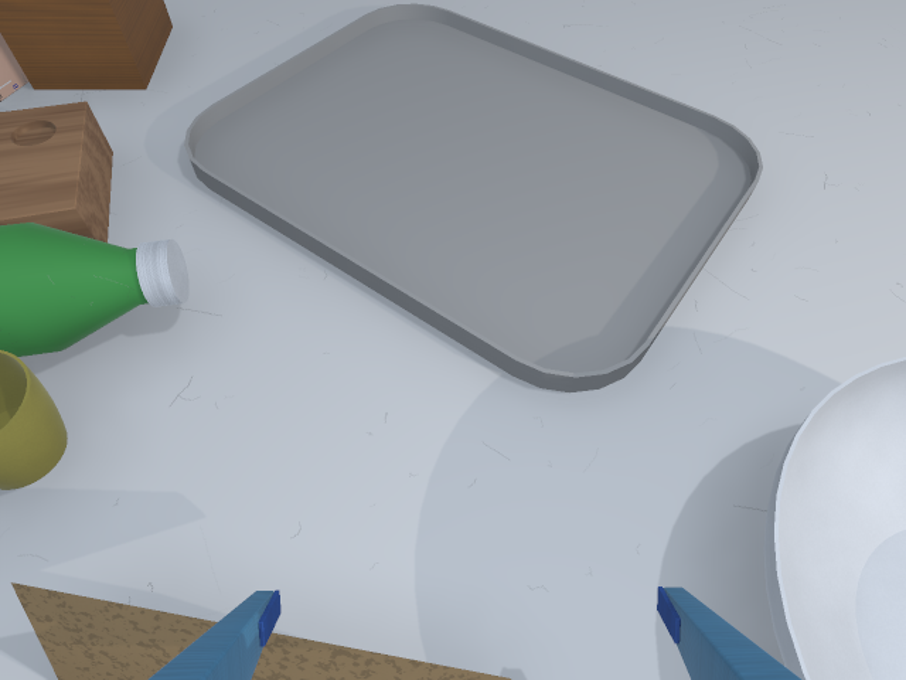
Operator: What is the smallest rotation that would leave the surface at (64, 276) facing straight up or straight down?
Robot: Around 41°
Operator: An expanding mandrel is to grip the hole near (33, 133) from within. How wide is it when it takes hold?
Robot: Around 2.3 centimeters
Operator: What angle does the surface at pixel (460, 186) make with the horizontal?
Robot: Around 0°
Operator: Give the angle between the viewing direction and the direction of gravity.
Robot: Around 35°
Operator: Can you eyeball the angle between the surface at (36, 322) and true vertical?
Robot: Around 15°
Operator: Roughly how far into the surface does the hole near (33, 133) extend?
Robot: Around 0.4 centimeters
